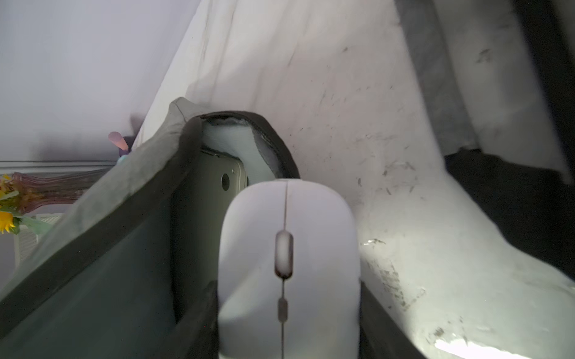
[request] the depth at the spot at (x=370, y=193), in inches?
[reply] 6.2
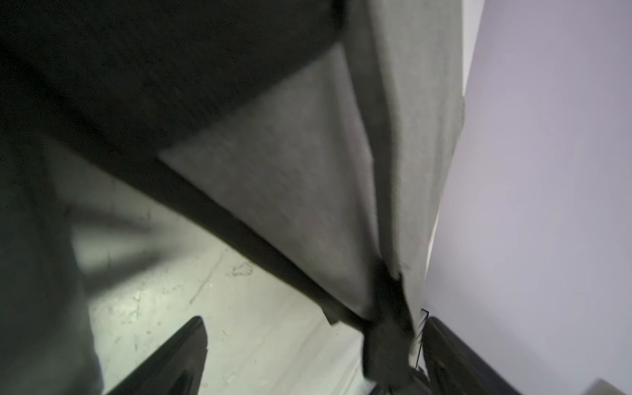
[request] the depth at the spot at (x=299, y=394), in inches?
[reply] 8.9
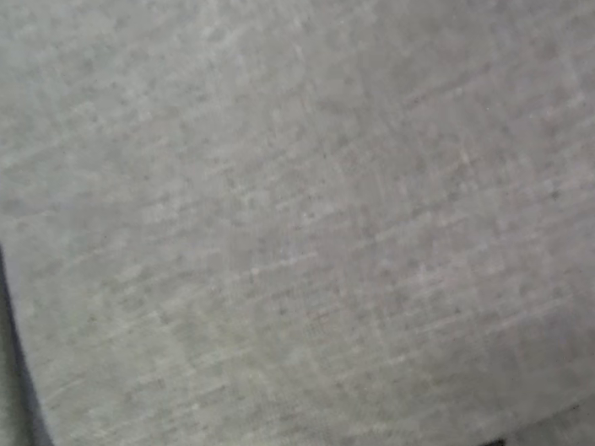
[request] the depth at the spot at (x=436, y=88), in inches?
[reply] 3.5
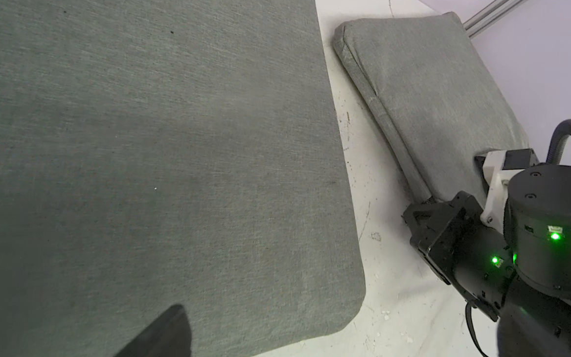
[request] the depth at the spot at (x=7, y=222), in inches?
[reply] 6.7
